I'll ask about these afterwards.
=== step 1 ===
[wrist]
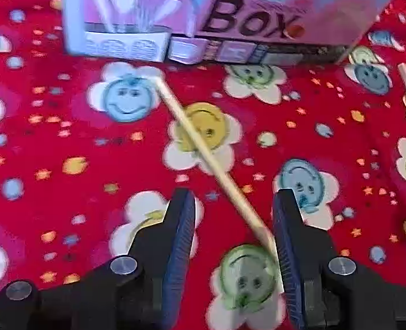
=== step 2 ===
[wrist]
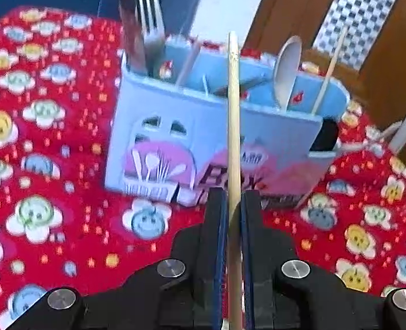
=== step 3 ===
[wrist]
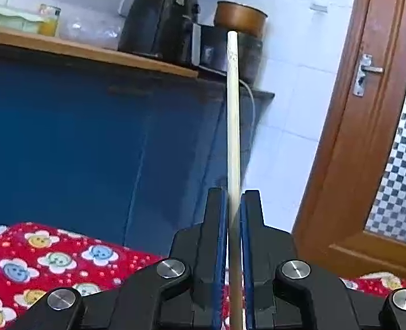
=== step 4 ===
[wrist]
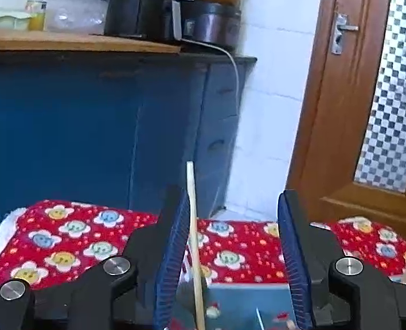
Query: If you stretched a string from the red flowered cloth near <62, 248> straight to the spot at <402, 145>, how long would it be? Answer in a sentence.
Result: I get 141.7 centimeters.
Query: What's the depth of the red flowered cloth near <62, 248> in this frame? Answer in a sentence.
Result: It's 40.3 centimeters away.
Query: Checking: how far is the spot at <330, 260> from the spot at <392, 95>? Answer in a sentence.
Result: The distance is about 149.4 centimeters.
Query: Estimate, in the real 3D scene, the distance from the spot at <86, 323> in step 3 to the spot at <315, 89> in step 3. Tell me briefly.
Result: Around 149.4 centimeters, point to point.
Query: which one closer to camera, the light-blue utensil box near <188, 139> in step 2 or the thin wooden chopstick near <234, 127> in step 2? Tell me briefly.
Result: Going with the thin wooden chopstick.
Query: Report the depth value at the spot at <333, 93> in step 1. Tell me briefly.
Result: Close to 20.4 centimeters.
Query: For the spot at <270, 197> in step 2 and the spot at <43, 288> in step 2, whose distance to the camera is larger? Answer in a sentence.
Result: That's the spot at <270, 197> in step 2.
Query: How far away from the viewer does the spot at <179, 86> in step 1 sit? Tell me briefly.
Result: Looks like 18.3 centimeters.
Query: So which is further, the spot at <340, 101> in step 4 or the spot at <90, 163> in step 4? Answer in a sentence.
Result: It would be the spot at <340, 101> in step 4.
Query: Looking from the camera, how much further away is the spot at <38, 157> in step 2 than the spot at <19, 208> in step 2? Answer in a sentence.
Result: The spot at <38, 157> in step 2 is farther by 5.6 centimeters.
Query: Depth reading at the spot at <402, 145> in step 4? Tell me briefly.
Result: About 136.1 centimeters from the camera.
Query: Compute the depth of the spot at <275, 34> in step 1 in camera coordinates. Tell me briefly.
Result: 18.1 centimeters.
